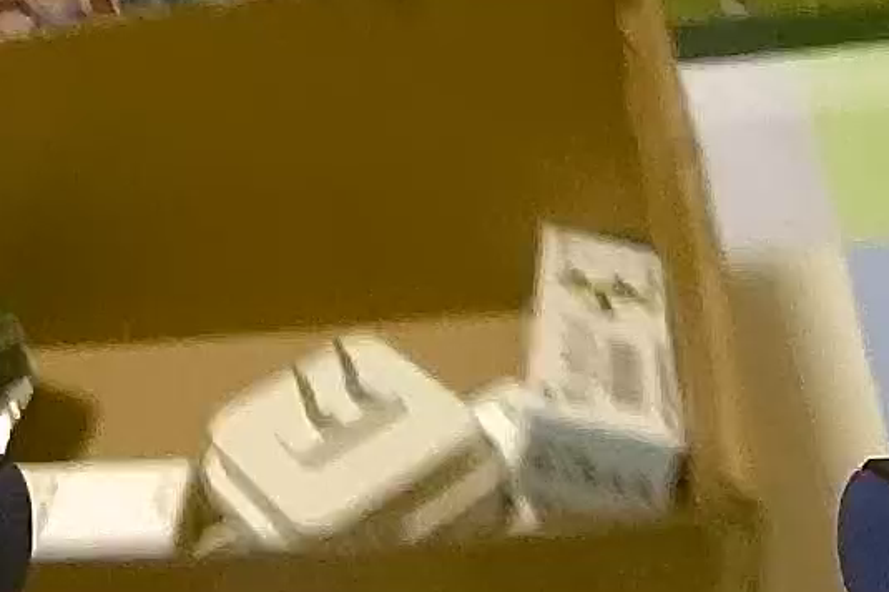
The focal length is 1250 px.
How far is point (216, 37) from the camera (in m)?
0.376
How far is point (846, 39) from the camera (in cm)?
54.4
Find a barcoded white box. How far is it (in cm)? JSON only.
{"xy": [609, 441], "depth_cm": 28.9}
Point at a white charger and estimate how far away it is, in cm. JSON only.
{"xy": [351, 448], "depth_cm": 30.2}
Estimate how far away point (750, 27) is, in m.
0.544
